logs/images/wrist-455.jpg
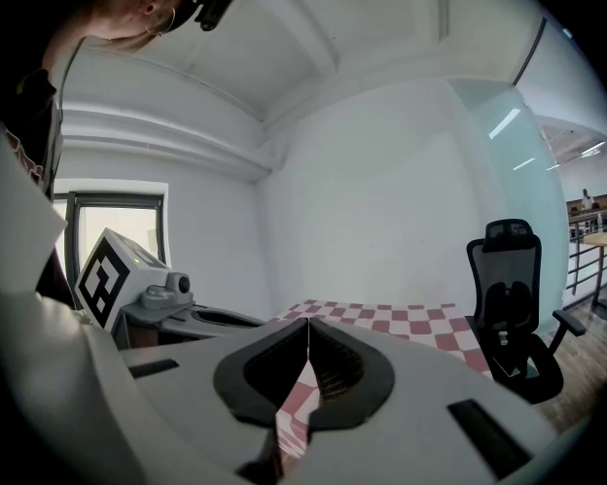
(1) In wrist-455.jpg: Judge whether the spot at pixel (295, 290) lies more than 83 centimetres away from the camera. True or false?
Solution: True.
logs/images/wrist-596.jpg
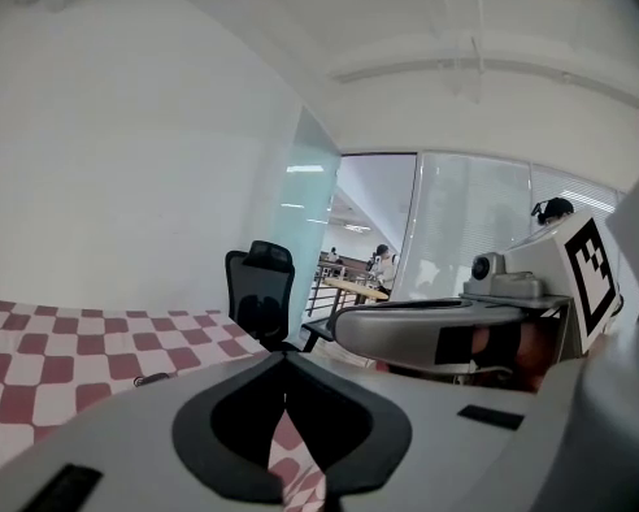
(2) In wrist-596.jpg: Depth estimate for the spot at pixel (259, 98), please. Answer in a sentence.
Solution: The spot at pixel (259, 98) appears at a camera distance of 121.7 centimetres.
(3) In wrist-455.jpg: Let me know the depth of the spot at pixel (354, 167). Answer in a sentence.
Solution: Along the camera's viewing axis, the spot at pixel (354, 167) is 115.9 centimetres out.
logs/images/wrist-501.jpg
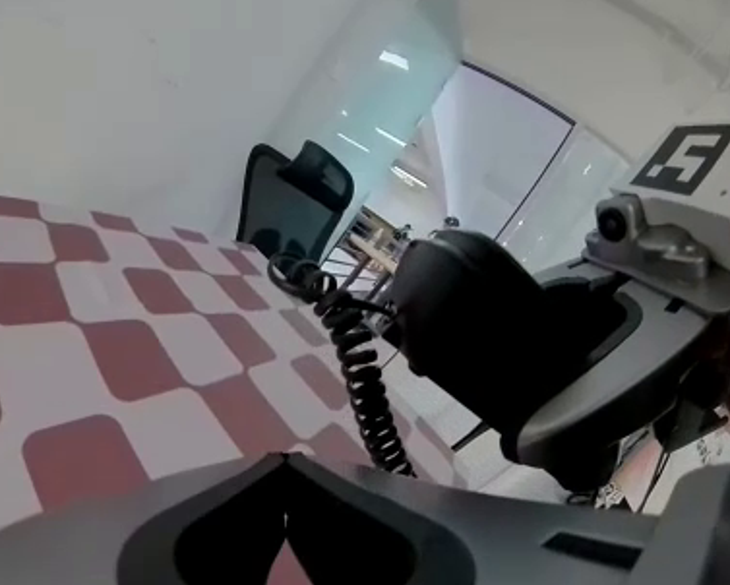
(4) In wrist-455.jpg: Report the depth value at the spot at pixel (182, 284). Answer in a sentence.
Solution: Looking through the camera, the spot at pixel (182, 284) is about 12.2 centimetres away.
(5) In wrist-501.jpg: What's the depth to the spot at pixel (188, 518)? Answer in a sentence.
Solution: The range from the camera to the spot at pixel (188, 518) is 4.5 centimetres.
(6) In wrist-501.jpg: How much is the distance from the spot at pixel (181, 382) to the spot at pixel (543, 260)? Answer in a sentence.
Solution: The segment joining the spot at pixel (181, 382) and the spot at pixel (543, 260) has a length of 209.6 centimetres.
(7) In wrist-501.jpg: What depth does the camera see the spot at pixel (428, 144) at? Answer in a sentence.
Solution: Along the camera's viewing axis, the spot at pixel (428, 144) is 308.5 centimetres out.
